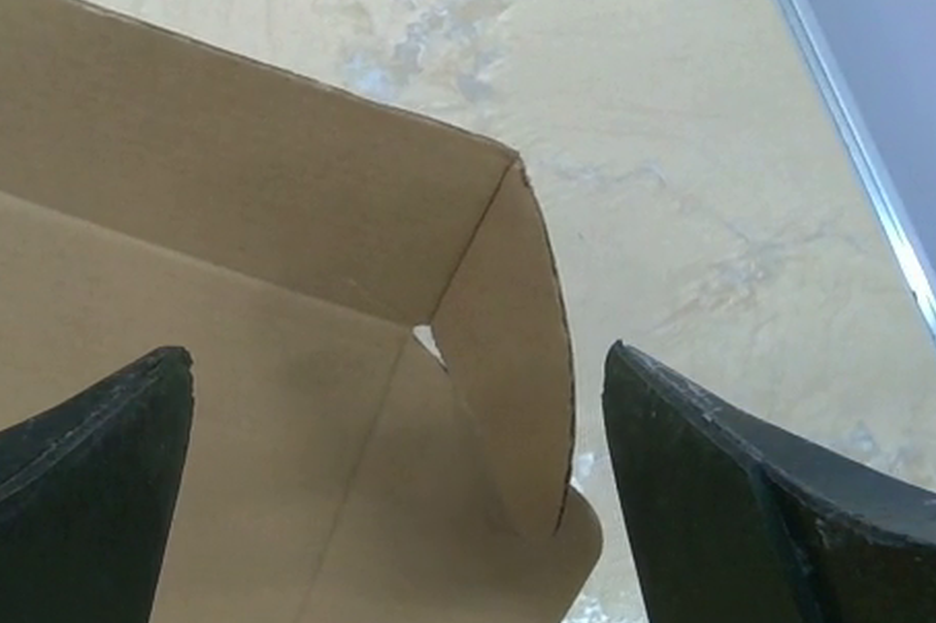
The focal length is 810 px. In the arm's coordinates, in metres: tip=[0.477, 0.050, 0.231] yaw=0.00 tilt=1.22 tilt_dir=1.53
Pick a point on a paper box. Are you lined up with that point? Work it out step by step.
Paper box: pixel (3, 186)
Going straight down, the gripper lands at: (381, 394)
Error right in the image ≈ -0.082 m
Error up in the image ≈ 0.040 m
Image right, in the arm's axes = (cos(yaw), sin(yaw)) = (cos(0.00), sin(0.00)) = (1.000, 0.000)
Image up, in the arm's axes = (-sin(yaw), cos(yaw)) = (0.000, 1.000)
Move = error right * image right + error up * image up = -0.082 * (1.000, 0.000) + 0.040 * (0.000, 1.000) = (-0.082, 0.040) m
Goal = tip + move = (0.477, 0.050) + (-0.082, 0.040) = (0.395, 0.090) m
Length of the move = sqrt((-0.082)^2 + 0.040^2) = 0.091 m
Lined up (within 0.02 m)? 0.091 >= 0.02, so no
